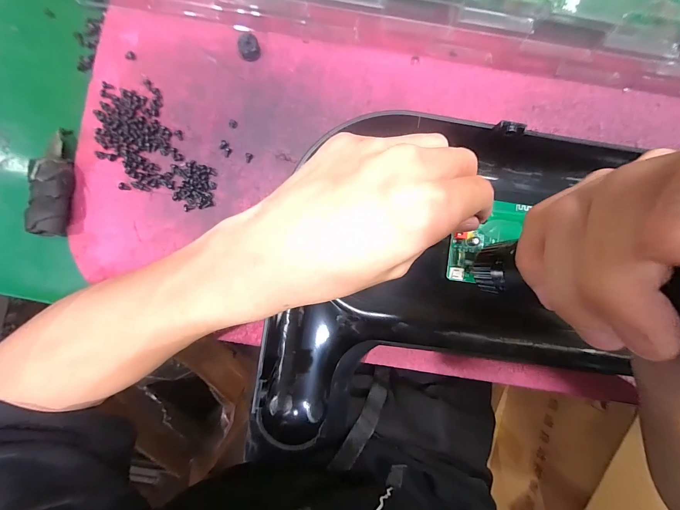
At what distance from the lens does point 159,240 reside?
21.5 centimetres

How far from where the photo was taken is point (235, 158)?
218mm

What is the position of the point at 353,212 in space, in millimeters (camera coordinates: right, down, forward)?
(6, -18, 128)

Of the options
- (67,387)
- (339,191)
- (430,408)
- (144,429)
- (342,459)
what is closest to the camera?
(339,191)

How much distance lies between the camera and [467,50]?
0.230 meters

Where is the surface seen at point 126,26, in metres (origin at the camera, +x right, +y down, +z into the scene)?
(-0.149, -0.160, 0.215)

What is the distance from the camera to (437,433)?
1.241 feet

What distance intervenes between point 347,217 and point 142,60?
0.675ft

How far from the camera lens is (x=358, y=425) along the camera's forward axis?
0.376m

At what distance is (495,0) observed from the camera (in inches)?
8.23

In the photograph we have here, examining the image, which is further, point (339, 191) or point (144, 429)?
point (144, 429)

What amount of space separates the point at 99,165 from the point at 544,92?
1.055ft

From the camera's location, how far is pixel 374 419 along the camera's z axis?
1.252ft

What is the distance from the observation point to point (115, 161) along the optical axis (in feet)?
0.693

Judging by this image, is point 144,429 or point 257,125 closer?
point 257,125

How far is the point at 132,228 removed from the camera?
21.1 centimetres

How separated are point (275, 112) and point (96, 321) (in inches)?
6.67

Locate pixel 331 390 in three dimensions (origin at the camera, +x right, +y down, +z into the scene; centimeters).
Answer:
(-0.5, 8.7, 19.7)

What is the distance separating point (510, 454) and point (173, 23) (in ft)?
3.048

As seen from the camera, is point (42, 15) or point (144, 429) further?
point (144, 429)

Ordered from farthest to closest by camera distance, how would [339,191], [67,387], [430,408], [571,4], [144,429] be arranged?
[144,429] > [430,408] > [571,4] > [67,387] > [339,191]

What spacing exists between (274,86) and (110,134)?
116 mm

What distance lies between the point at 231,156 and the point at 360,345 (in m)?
0.157
